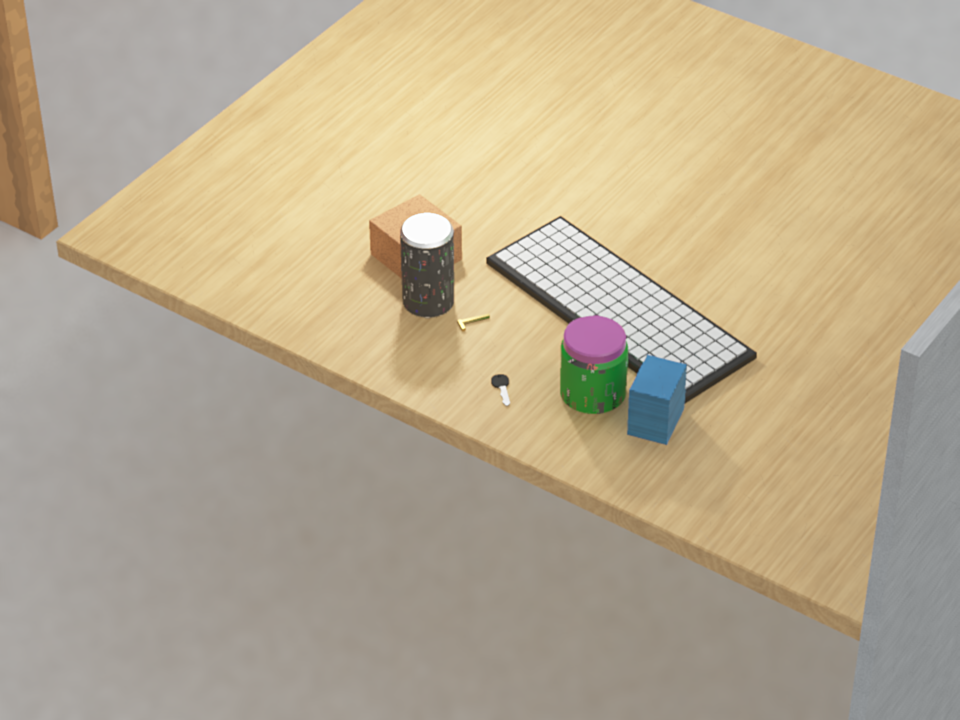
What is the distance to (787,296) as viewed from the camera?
318.2 cm

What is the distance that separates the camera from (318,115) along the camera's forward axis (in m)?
3.473

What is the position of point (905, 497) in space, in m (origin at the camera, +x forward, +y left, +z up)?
(2.629, -0.445, -0.144)

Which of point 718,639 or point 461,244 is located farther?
point 718,639

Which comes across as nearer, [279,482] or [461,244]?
[461,244]

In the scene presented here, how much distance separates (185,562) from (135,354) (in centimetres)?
50.6

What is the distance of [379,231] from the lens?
10.504 ft

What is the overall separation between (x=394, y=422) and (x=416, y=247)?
1135mm

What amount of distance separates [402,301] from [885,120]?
0.759 metres

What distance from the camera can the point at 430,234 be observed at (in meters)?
3.086

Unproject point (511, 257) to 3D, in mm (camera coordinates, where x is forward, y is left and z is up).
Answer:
(3218, -40, 131)

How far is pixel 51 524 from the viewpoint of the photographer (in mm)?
4012

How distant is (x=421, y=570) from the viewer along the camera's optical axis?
12.903ft

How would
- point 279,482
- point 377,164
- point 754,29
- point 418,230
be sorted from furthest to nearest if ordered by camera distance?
point 279,482
point 754,29
point 377,164
point 418,230

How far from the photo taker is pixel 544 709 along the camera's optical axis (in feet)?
12.214

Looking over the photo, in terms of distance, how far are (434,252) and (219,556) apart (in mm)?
1045

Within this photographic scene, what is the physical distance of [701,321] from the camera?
312.2 cm
